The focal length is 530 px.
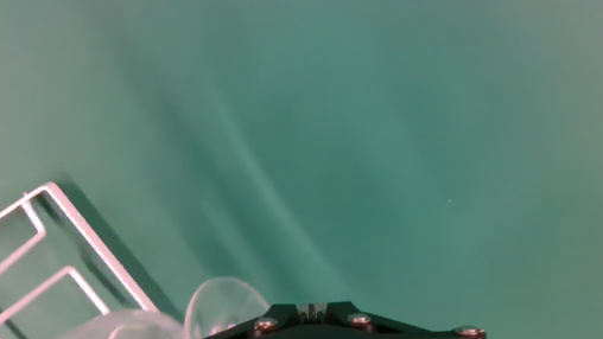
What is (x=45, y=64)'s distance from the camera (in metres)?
0.378

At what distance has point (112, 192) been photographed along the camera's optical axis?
0.400 m

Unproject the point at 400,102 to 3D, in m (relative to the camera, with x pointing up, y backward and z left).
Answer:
(0.051, -0.402, -0.075)

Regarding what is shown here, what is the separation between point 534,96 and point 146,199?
1.000 ft

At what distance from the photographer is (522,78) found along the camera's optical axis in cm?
40.5

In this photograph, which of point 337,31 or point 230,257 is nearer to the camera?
point 337,31

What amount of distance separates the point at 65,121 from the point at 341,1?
0.213 meters

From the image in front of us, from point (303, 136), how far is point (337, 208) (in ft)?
0.205

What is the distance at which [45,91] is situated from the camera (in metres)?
0.382

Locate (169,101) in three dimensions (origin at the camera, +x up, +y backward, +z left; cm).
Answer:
(4.9, -38.9, 9.5)

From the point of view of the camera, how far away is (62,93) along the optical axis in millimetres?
383

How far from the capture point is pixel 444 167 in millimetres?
415

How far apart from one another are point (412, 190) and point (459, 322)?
0.124 metres

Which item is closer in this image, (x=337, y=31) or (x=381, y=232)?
(x=337, y=31)

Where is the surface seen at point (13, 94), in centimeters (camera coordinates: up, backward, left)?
(5.2, -38.0, 20.0)

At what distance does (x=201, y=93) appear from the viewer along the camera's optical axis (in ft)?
1.279

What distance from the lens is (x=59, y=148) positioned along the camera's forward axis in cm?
39.1

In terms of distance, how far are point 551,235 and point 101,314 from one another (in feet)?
1.190

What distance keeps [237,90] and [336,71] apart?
0.073 m

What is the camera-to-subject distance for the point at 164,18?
377 mm

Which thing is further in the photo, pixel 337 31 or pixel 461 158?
pixel 461 158
